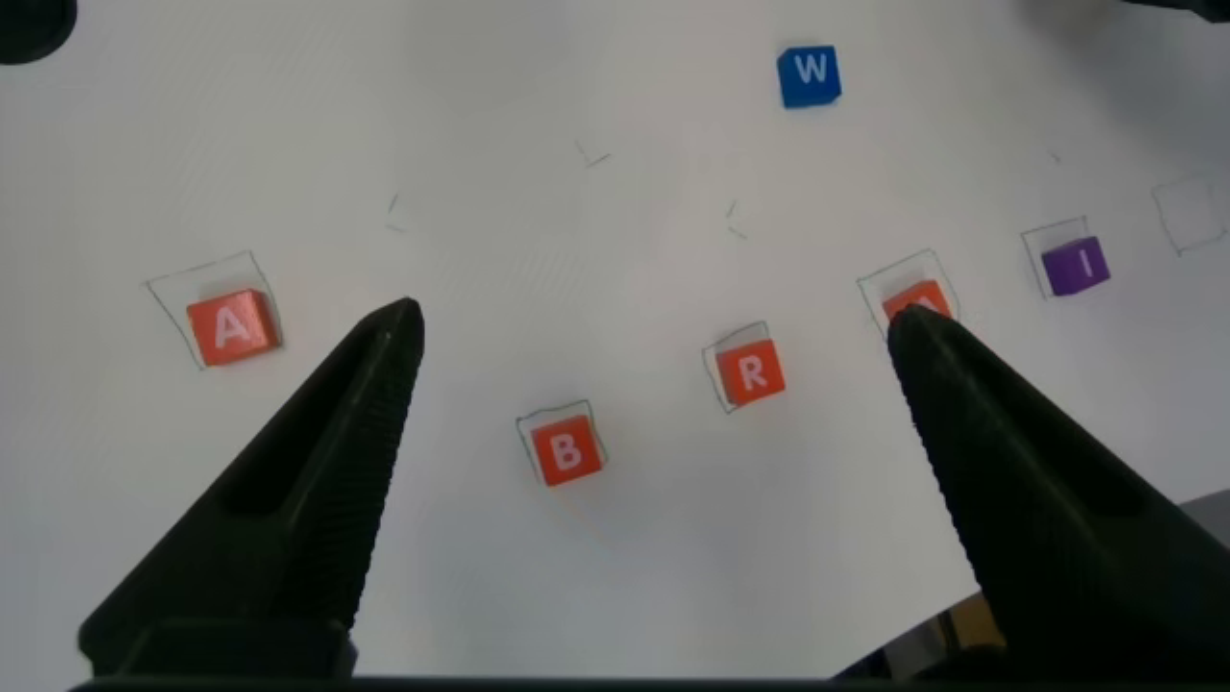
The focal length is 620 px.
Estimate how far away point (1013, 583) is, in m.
0.086
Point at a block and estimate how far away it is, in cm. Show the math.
Pixel: (233, 323)
Opposite edges: (223, 296), (244, 358)
Apparent size = √((244 - 223)² + (358 - 296)²) = 65 px
Physical size ≈ 3.0 cm
Distance from the camera = focal length · physical size / apparent size = 620 · 3.0 / 65 = 28.6 cm
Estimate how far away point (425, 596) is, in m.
0.315
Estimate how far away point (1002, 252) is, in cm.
39.1
